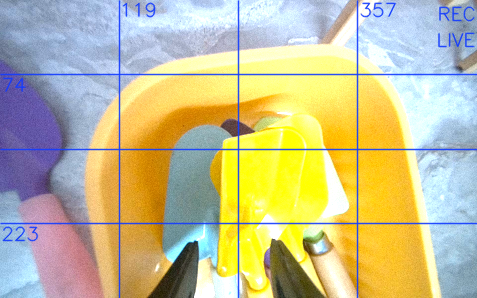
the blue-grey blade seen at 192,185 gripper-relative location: Left by 25 millimetres; up by 26 millimetres; forward by 18 millimetres
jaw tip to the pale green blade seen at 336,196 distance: 93 millimetres
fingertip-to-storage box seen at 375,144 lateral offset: Right by 93 millimetres
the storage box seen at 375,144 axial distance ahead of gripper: 39 millimetres
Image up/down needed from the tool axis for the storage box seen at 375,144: Up
